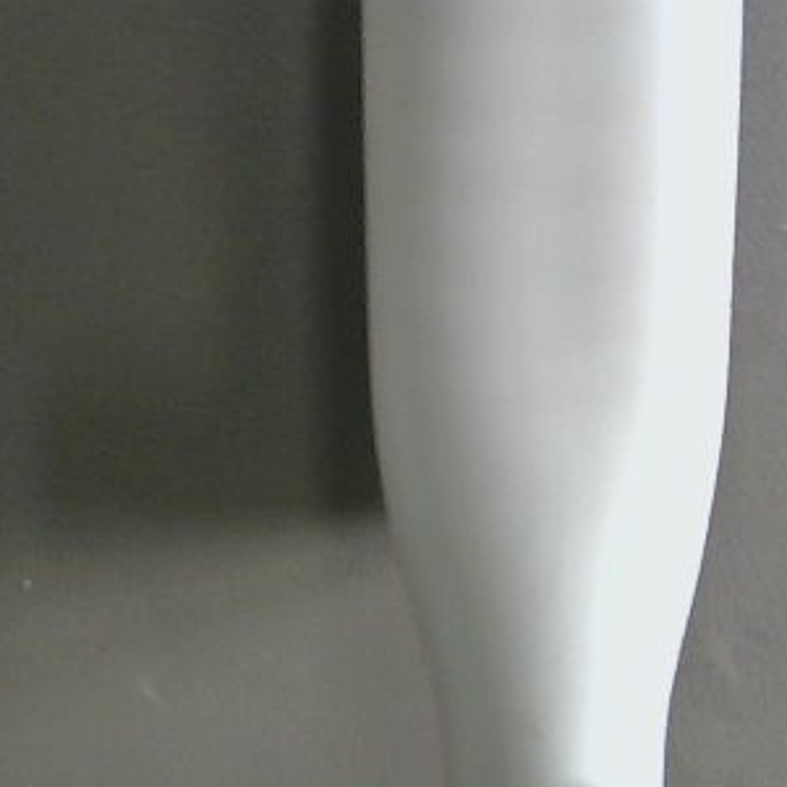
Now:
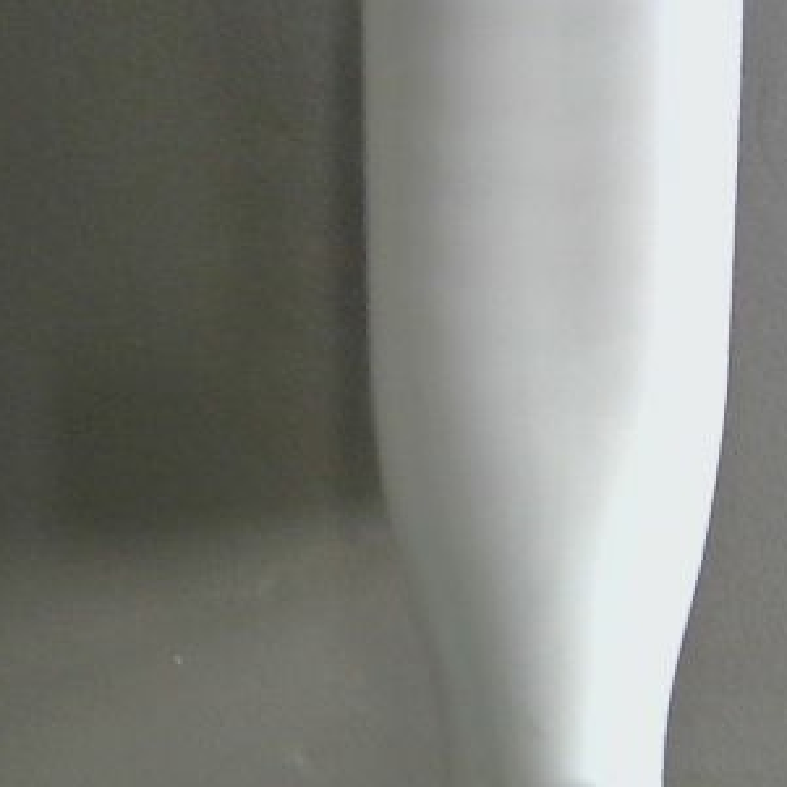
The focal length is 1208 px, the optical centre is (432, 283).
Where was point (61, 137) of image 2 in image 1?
out of view
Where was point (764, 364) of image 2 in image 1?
hidden
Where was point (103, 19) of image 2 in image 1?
out of view
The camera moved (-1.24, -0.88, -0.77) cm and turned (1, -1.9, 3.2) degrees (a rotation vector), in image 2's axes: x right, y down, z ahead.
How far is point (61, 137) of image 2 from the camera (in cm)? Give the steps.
In image 1: out of view, so can't triangulate
Estimated depth ≈ 19.5 cm
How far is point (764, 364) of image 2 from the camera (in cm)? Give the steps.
In image 1: hidden, so can't triangulate
Estimated depth ≈ 19.3 cm
